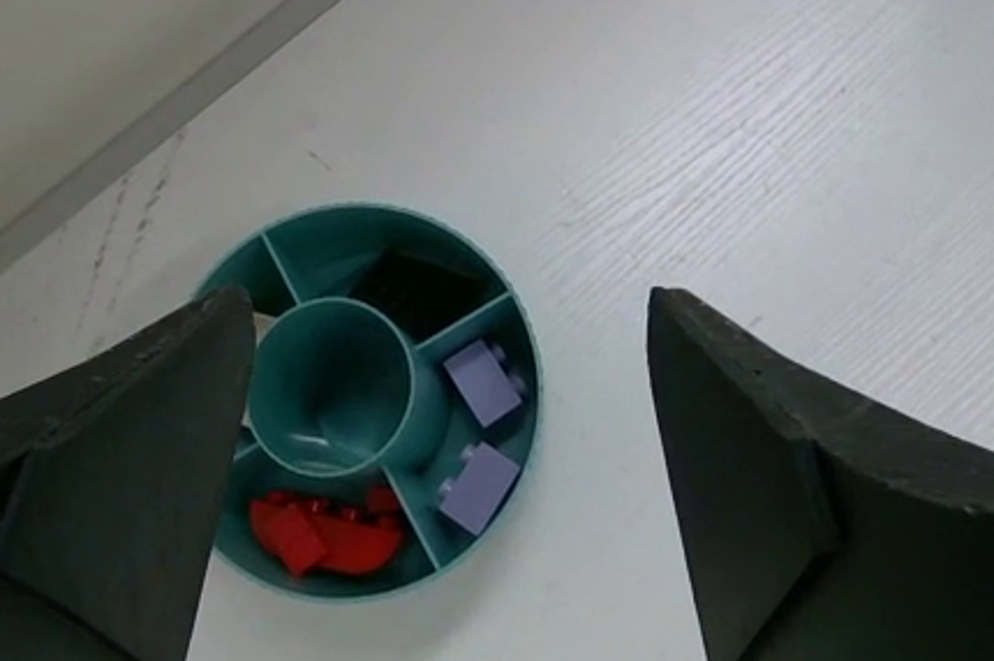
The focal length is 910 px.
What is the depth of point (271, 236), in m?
0.367
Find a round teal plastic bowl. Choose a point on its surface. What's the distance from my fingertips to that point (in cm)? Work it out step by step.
Where the fingertips would meet: at (442, 308), depth: about 14.9 cm
Round teal plastic bowl: at (357, 410), depth: about 41.2 cm
Ahead = object depth - fingertip depth = 41.2 - 14.9 = 26.3 cm
Right of the fingertips: about -4.9 cm
Down from the fingertips: about 7.5 cm
Straight-line distance = sqrt(ahead^2 + right^2 + down^2) = sqrt(26.3^2 + (-4.9)^2 + 7.5^2) = 27.8 cm
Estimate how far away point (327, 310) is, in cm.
33.5
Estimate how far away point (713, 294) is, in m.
0.430
